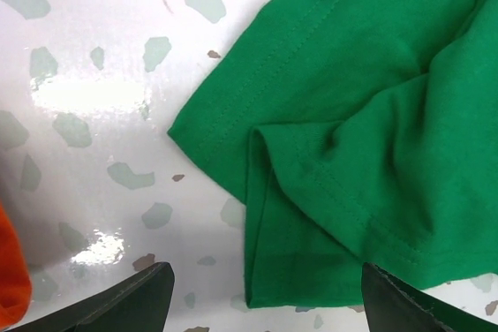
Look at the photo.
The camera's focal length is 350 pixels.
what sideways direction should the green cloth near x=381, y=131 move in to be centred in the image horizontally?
Left
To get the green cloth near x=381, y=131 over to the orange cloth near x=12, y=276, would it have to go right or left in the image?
Left
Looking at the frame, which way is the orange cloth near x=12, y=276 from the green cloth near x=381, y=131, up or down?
Down
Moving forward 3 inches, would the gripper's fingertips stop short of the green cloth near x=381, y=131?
No
